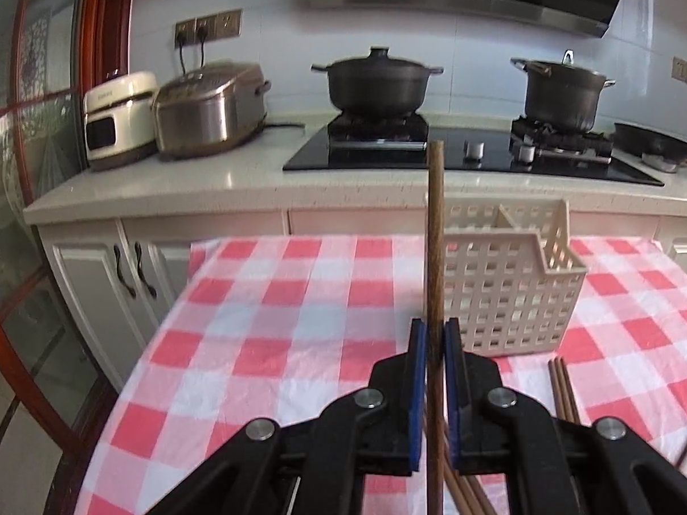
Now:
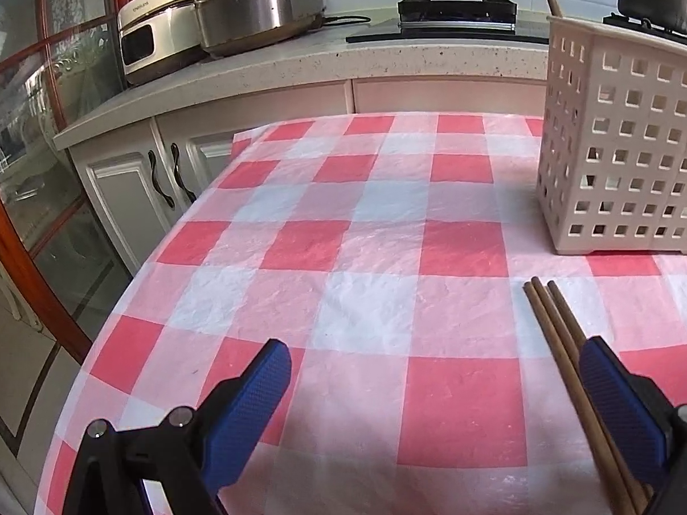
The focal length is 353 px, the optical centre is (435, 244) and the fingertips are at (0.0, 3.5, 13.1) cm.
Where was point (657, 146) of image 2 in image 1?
[493, 293]
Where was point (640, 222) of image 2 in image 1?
[491, 339]
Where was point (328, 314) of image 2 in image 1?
[283, 407]
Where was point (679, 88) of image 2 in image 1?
[506, 255]
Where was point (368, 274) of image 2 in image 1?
[306, 380]
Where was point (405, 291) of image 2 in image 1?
[330, 392]
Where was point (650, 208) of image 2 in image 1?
[497, 329]
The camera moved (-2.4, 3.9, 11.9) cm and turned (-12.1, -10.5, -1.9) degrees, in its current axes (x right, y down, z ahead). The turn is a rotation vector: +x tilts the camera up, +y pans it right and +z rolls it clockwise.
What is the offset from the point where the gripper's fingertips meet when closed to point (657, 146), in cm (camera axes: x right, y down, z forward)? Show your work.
Match in image 1: (493, 293)
Lens distortion: too large to triangulate
Depth: about 16.9 cm
Right of the camera: about 12.8 cm
Down from the camera: about -5.7 cm
From the fingertips = (right, down, depth) - fingertips = (12.8, -5.7, 16.9) - (0.0, 3.5, 13.1) = (12.8, -9.2, 3.8) cm
Between the fingers? no
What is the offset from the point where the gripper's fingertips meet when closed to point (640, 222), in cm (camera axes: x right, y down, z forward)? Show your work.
Match in image 1: (491, 339)
Lens distortion: too large to triangulate
Depth: about 20.6 cm
Right of the camera: about 13.7 cm
Down from the camera: about -1.5 cm
From the fingertips = (right, down, depth) - fingertips = (13.7, -1.5, 20.6) - (0.0, 3.5, 13.1) = (13.7, -5.0, 7.5) cm
Between the fingers? no
